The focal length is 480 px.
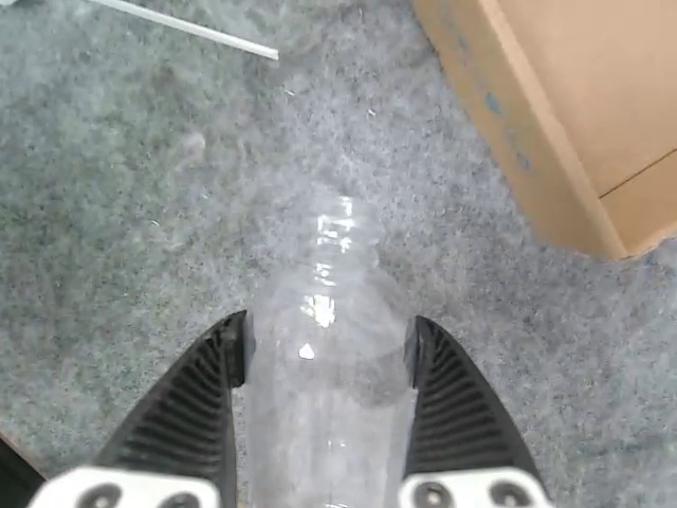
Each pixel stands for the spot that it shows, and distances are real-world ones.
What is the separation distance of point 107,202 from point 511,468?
0.176 metres

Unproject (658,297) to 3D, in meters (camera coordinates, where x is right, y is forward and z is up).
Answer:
(0.142, 0.219, -0.020)

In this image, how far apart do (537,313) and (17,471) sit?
241 millimetres

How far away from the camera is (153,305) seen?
0.200 metres

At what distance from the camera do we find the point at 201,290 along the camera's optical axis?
0.200 metres

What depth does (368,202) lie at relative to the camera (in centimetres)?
20.2

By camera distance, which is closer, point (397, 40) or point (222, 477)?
point (222, 477)

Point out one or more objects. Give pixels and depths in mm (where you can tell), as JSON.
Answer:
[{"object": "clear bottle", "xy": [330, 359]}, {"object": "cardboard box", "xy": [550, 126], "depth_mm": 143}]

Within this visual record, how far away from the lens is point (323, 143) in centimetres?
19.6

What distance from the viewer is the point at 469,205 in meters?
0.206

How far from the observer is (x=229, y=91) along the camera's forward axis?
7.45 inches

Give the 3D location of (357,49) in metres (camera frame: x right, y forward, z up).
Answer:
(0.003, 0.192, 0.082)

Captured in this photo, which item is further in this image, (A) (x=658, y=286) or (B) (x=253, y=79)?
(A) (x=658, y=286)

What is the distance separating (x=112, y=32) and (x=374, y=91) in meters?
0.104

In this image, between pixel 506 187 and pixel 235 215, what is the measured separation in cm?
11.5

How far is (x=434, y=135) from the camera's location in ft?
0.654

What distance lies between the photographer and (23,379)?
0.200 metres

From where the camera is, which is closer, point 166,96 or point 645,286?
point 166,96
